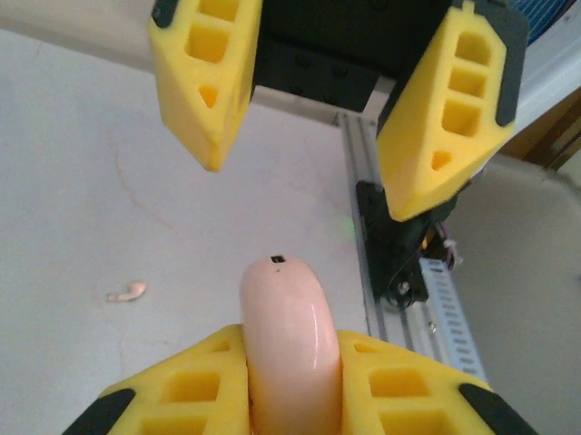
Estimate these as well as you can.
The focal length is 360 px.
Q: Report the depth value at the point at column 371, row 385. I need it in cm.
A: The point at column 371, row 385 sits about 7 cm away.
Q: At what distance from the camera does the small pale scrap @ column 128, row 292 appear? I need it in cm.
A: Close to 32 cm.
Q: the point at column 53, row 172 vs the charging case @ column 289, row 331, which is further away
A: The point at column 53, row 172, I'd say.
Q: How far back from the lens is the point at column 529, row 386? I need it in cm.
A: The camera is 38 cm from the point at column 529, row 386.
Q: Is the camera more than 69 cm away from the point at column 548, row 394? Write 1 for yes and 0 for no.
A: 0
